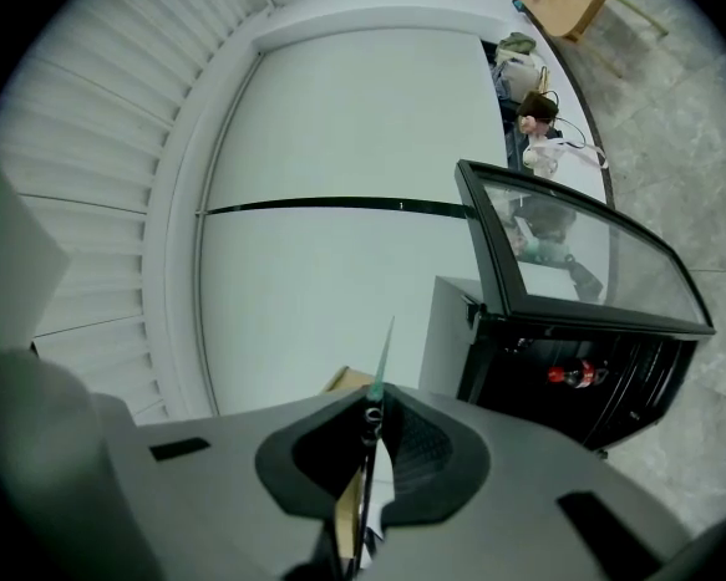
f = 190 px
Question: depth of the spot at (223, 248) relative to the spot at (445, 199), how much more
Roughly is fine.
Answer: The spot at (223, 248) is farther by 29 centimeters.

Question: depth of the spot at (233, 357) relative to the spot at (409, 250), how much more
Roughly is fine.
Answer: The spot at (233, 357) is farther by 29 centimeters.

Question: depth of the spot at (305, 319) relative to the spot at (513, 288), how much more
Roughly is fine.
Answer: The spot at (305, 319) is farther by 88 centimeters.

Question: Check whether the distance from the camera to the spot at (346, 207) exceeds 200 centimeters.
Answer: no

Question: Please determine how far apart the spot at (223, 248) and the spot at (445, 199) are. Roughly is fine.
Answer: 140 centimeters

